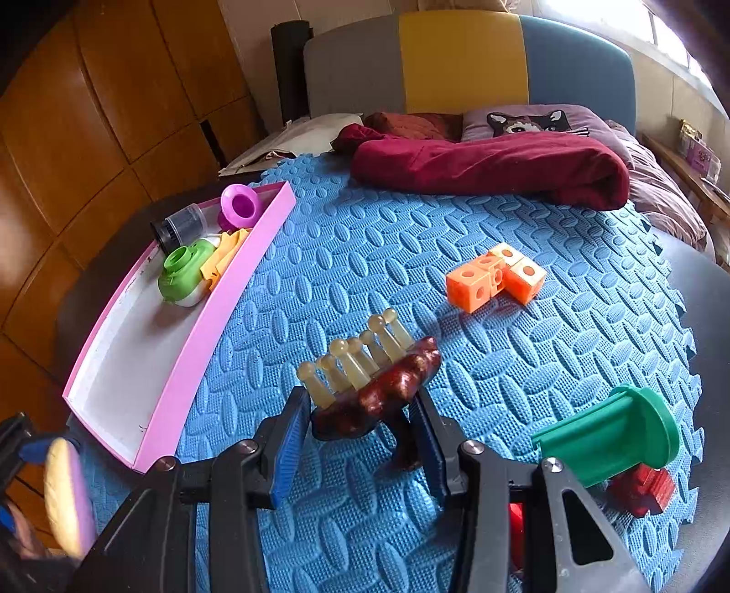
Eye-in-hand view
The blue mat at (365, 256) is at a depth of 8.5 inches.
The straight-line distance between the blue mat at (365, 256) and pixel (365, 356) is 4.7 inches.
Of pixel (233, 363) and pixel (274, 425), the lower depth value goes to pixel (274, 425).
